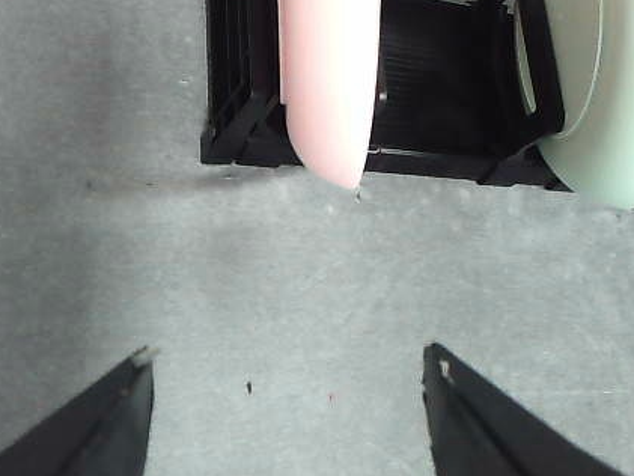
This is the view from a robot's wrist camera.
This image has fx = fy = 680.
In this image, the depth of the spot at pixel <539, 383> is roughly 39.9 cm.
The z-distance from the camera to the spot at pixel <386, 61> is 40.9 cm.
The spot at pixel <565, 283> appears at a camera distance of 42.6 cm.
